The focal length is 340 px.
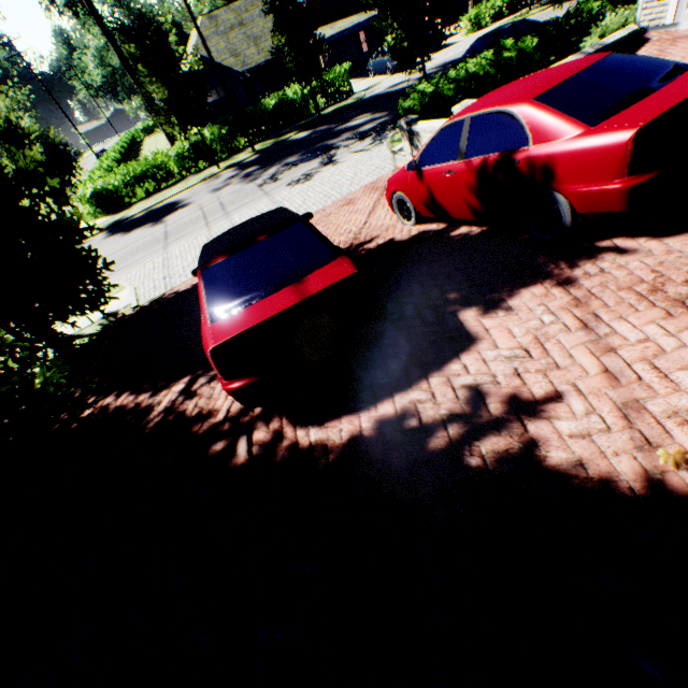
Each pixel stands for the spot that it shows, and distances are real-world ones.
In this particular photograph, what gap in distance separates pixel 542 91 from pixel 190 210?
1626 centimetres

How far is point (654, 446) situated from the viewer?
219cm

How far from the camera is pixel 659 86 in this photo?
3.33 metres

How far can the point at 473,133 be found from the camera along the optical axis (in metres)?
4.47

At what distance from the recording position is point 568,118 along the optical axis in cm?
345

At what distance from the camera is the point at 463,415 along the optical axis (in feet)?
9.55

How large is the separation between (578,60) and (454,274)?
276 cm

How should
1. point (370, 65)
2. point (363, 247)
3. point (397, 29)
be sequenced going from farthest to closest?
point (370, 65)
point (397, 29)
point (363, 247)

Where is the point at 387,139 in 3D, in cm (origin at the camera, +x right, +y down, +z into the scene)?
(179, -841, 1413)

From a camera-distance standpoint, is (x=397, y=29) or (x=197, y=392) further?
(x=397, y=29)

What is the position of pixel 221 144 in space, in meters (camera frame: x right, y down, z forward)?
(-8.11, -13.26, 22.88)

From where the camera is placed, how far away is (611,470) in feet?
7.21

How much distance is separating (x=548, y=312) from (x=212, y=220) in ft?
45.3

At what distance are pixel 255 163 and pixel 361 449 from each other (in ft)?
65.4

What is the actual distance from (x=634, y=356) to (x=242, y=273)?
356 centimetres

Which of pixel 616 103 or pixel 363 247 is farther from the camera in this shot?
pixel 363 247

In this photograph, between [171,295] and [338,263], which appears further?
[171,295]

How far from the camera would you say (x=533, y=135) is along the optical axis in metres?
3.74

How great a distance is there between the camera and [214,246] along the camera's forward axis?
425 centimetres

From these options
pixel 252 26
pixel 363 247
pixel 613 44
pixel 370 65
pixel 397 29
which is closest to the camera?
pixel 363 247

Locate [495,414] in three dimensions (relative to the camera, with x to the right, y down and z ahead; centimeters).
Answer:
(123, 57, 281)

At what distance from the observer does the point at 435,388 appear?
3.24 m

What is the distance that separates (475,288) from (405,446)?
2.26 metres
